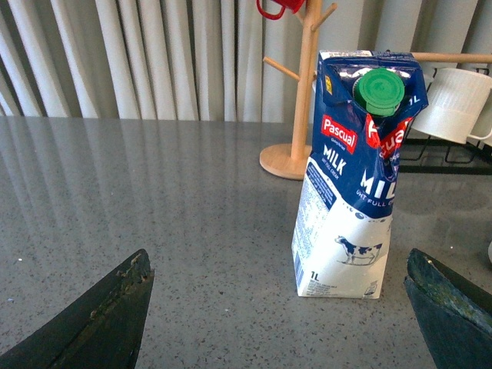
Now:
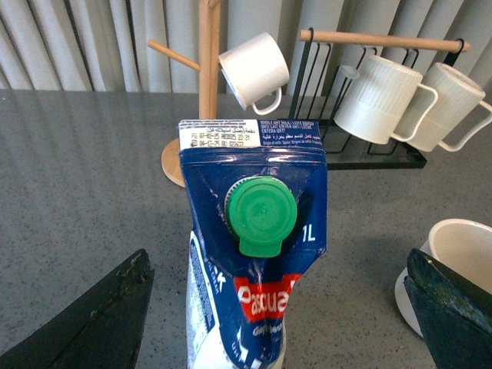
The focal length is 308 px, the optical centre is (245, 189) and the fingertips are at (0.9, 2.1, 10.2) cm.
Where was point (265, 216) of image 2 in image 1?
[382, 90]
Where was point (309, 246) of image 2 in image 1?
[416, 104]
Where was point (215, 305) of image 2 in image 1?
[336, 186]
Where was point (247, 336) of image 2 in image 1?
[373, 164]
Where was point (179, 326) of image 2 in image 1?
[285, 258]
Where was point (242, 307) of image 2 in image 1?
[371, 140]
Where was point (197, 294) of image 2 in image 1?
[316, 195]
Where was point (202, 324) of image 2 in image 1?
[322, 211]
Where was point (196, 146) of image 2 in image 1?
[333, 57]
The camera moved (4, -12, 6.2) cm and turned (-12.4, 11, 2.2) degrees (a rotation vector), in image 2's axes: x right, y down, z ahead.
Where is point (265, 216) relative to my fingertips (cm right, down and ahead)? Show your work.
In image 1: (382, 90)
Lens distortion: small
With the camera's turn undone = (382, 90) rotated by (12.4, -11, -2.2) degrees = (320, 15)
Shift in y = 15 − 216 = -201 px
Pixels from centre = 15 − 189 = -174 px
Depth = (focal length × move down − pixels from centre × move ahead) ÷ shift = (308 × (-12) − (-174) × 6.2) ÷ (-201) = (-3696 − (-1078.8)) ÷ (-201) = -2617.2 ÷ (-201) = 13.0 cm
Right of the camera = (x − centre x) × depth ÷ focal length = (265 − 245) × 13.0 ÷ 308 = 0.8 cm
Down from the camera = (y − centre y) × depth ÷ focal length = (216 − 189) × 13.0 ÷ 308 = 1.1 cm
Offset = (right, down, depth) − fingertips = (0.8, 1.1, 13.0) − (0.9, 2.1, 10.2) = (-0.1, -1.0, 2.8) cm
Is that point where the fingertips would close? no
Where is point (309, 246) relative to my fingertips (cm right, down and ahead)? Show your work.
In image 1: (416, 104)
Lens distortion: small
With the camera's turn undone = (416, 104) rotated by (12.4, -11, -2.2) degrees = (352, 32)
Shift in y = 32 − 246 = -214 px
Pixels from centre = 32 − 189 = -157 px
Depth = (focal length × move down − pixels from centre × move ahead) ÷ shift = (308 × (-12) − (-157) × 6.2) ÷ (-214) = (-3696 − (-973.4)) ÷ (-214) = -2722.6 ÷ (-214) = 12.7 cm
Right of the camera = (x − centre x) × depth ÷ focal length = (309 − 245) × 12.7 ÷ 308 = 2.6 cm
Down from the camera = (y − centre y) × depth ÷ focal length = (246 − 189) × 12.7 ÷ 308 = 2.4 cm
Offset = (right, down, depth) − fingertips = (2.6, 2.4, 12.7) − (0.9, 2.1, 10.2) = (1.7, 0.3, 2.5) cm
Is that point where the fingertips would close? no
